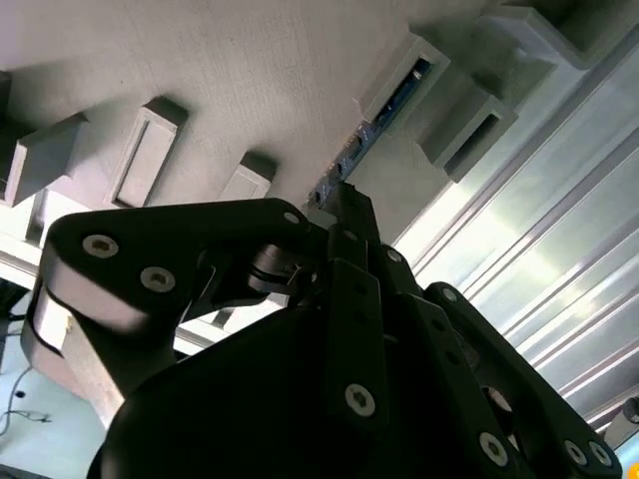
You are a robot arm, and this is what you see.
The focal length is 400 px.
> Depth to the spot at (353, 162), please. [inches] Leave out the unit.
6.4
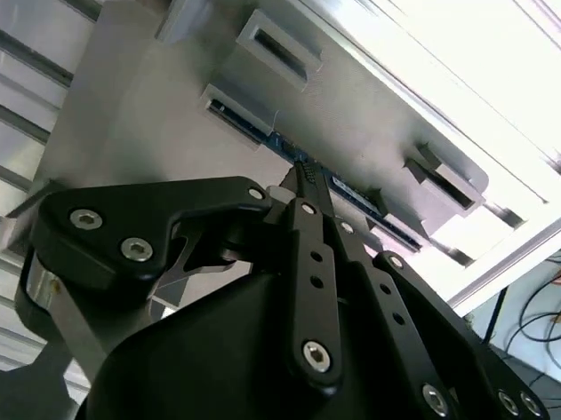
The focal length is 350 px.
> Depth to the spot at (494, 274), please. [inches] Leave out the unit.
9.6
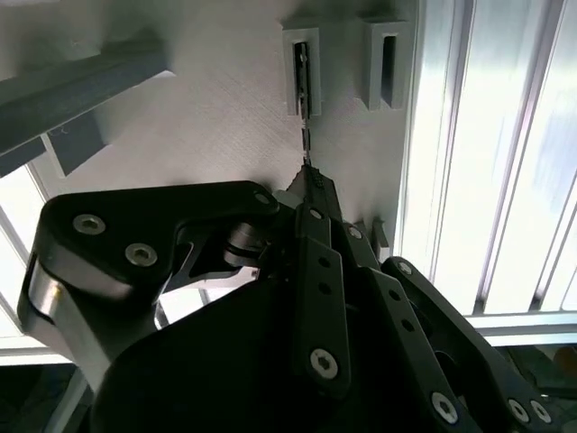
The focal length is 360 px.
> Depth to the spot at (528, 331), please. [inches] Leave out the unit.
10.5
